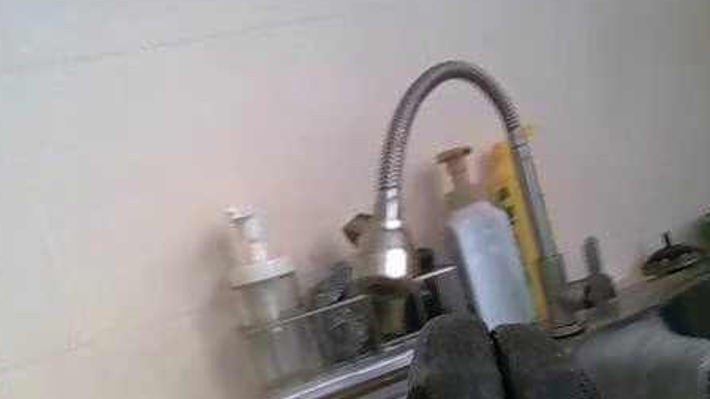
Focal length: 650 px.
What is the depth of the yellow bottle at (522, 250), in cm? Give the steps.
True span ~ 18.4 cm
Edge pixels: (493, 147), (542, 321)
Apparent span = sqrt((542 - 493)**2 + (321 - 147)**2) = 181 px
Distance = focal length * true span / apparent span = 650 * 18.4 / 181 = 66.1 cm
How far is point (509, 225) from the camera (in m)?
0.613
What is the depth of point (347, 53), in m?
0.624
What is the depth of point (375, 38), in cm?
63.5
